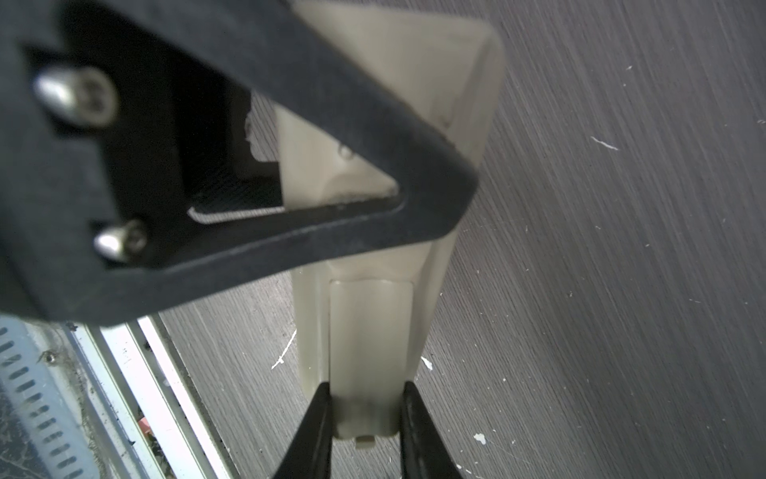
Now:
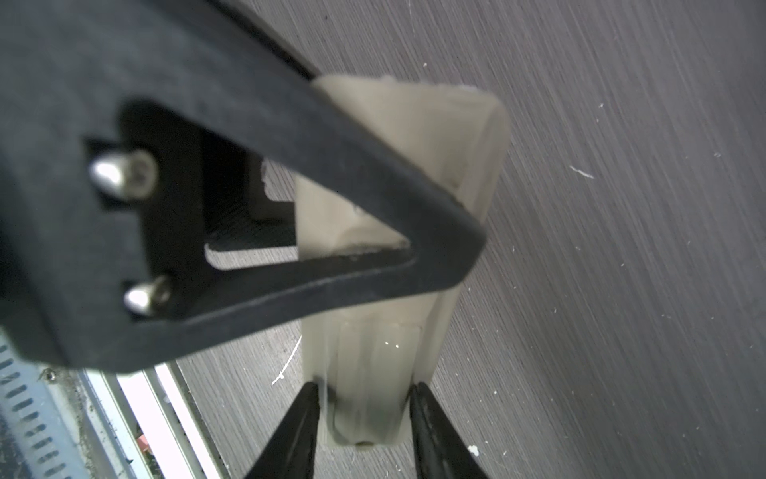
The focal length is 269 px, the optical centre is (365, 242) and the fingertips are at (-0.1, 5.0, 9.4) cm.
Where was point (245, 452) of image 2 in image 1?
[245, 436]
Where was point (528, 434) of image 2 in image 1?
[538, 422]
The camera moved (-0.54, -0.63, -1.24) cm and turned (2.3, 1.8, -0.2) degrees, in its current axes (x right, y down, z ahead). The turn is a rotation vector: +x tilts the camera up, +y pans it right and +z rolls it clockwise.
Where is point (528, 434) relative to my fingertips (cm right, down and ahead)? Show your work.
In image 1: (538, 422)
Lens distortion: small
With the camera's turn undone = (538, 422) rotated by (-2.3, -1.8, 0.2) degrees = (530, 435)
Shift in x = 530 - 528 = 2 px, too small to triangulate
Estimated depth: about 23.0 cm
Right of the camera: about 14.0 cm
Down from the camera: about 15.4 cm
From the fingertips = (right, down, depth) - fingertips = (14.0, 15.4, 23.0) - (-0.1, 5.0, 9.4) = (14.1, 10.4, 13.6) cm
Between the fingers? no
